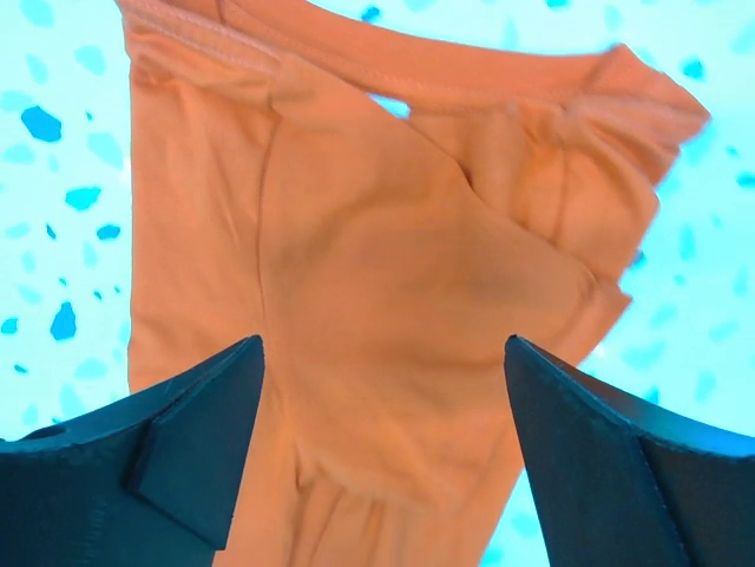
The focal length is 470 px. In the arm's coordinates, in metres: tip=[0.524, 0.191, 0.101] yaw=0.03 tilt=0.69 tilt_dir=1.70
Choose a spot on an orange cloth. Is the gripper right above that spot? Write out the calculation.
Orange cloth: pixel (383, 245)
Going straight down, the gripper lands at: (397, 294)
Offset right in the image ~ -0.006 m
Offset up in the image ~ 0.024 m
Image right, in the arm's axes = (cos(yaw), sin(yaw)) = (cos(0.03), sin(0.03)) = (1.000, 0.030)
Image up, in the arm's axes = (-sin(yaw), cos(yaw)) = (-0.030, 1.000)
Move = offset right * image right + offset up * image up = -0.006 * (1.000, 0.030) + 0.024 * (-0.030, 1.000) = (-0.007, 0.024) m
Goal = tip + move = (0.524, 0.191) + (-0.007, 0.024) = (0.517, 0.215) m
Distance to move = sqrt((-0.007)**2 + 0.024**2) = 0.025 m
Lined up (within 0.02 m)? 0.025 >= 0.02, so no
